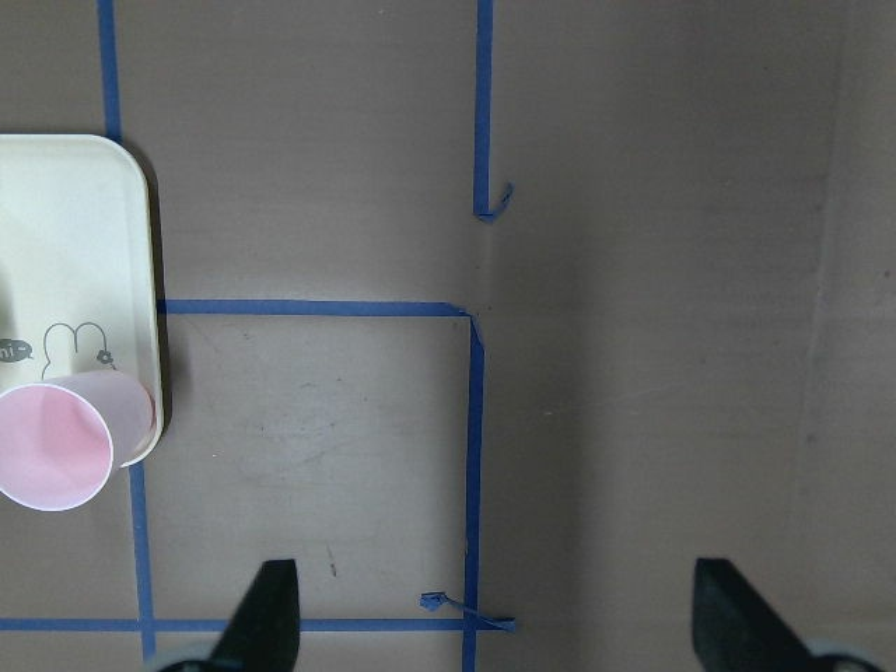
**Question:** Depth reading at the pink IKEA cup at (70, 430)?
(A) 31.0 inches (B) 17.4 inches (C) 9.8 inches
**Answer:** B

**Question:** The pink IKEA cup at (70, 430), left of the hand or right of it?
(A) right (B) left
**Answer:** B

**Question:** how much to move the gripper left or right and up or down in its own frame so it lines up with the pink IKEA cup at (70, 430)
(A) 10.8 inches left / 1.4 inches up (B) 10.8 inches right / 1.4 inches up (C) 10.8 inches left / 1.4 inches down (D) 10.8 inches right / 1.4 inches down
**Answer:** C

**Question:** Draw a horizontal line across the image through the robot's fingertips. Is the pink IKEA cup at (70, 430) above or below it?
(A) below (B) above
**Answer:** B

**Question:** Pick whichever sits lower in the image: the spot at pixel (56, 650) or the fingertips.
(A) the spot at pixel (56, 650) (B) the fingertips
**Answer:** A

